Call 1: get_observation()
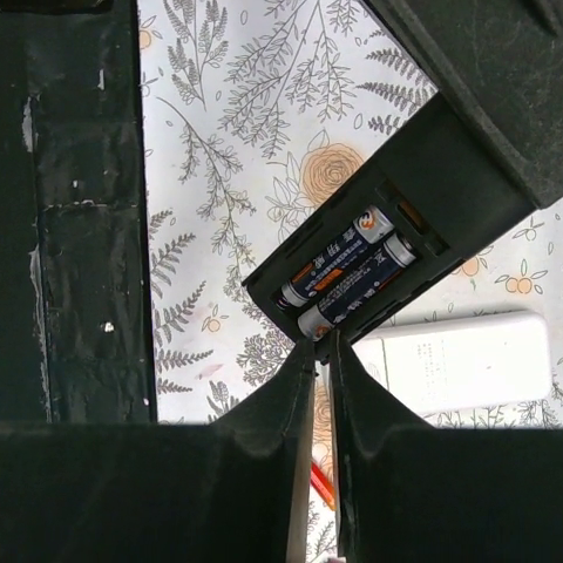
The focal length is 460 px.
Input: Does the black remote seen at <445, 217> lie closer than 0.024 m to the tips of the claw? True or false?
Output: false
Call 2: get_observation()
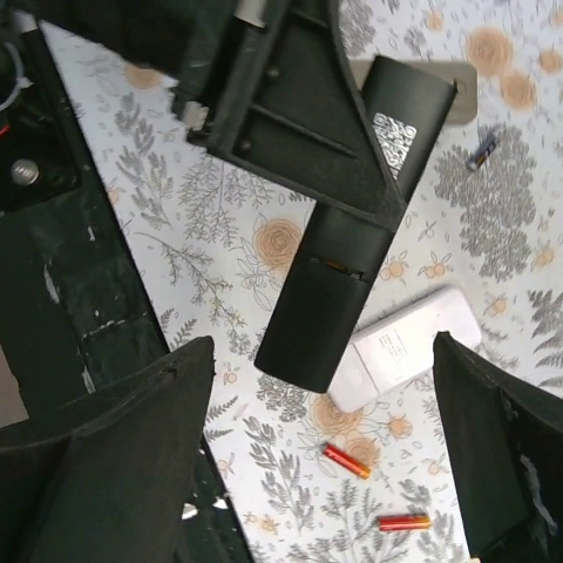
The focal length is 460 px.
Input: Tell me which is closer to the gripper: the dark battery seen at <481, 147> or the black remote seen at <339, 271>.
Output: the black remote
